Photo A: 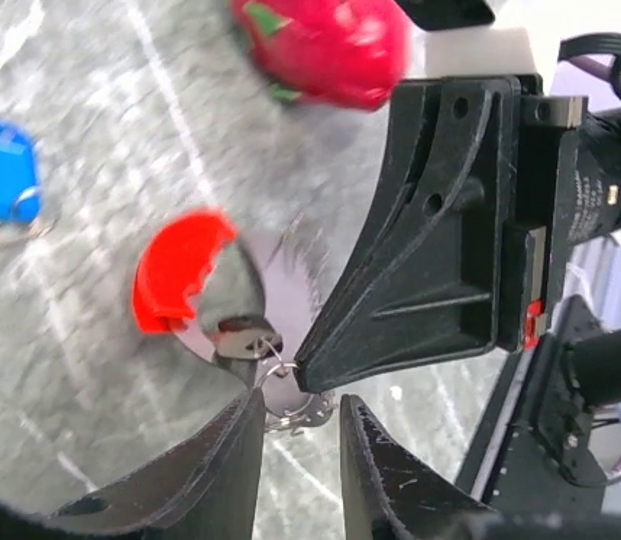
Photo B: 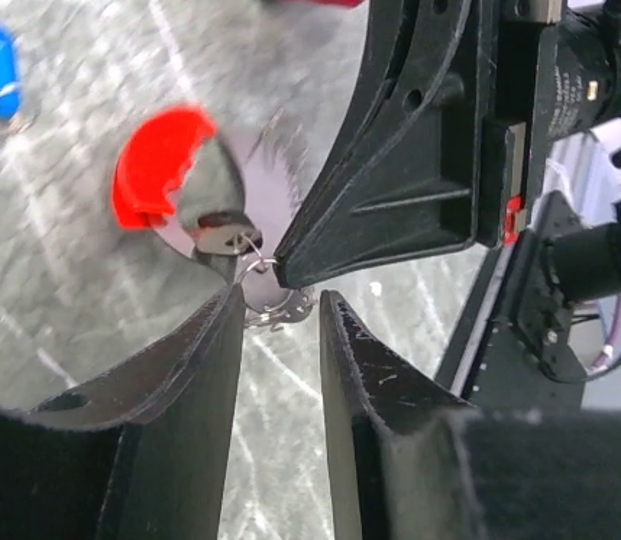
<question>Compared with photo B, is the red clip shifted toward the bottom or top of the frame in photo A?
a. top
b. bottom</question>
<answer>b. bottom</answer>
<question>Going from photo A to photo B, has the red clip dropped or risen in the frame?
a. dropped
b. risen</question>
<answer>b. risen</answer>
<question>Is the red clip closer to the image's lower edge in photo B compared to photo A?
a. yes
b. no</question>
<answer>b. no</answer>
